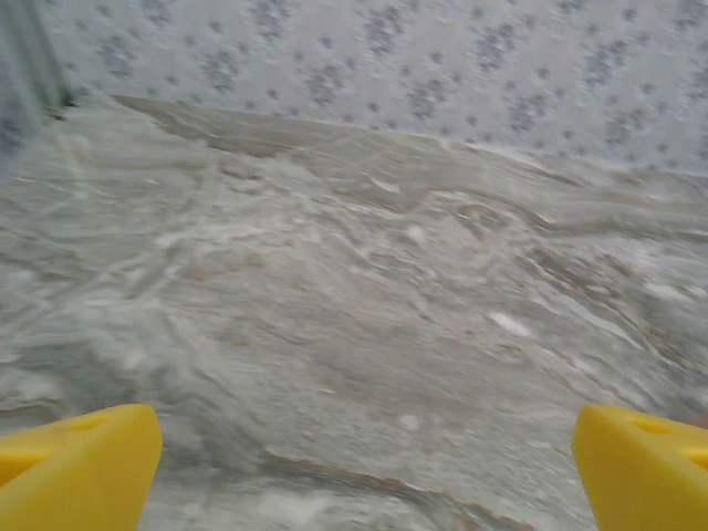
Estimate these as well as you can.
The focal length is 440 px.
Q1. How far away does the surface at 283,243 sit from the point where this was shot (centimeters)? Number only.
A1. 35.9

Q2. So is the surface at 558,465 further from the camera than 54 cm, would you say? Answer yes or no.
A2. No.

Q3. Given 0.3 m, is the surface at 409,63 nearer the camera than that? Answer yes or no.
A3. No.

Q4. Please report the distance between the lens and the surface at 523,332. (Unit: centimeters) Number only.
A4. 32.3

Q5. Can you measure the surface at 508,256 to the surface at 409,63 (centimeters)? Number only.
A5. 23.7

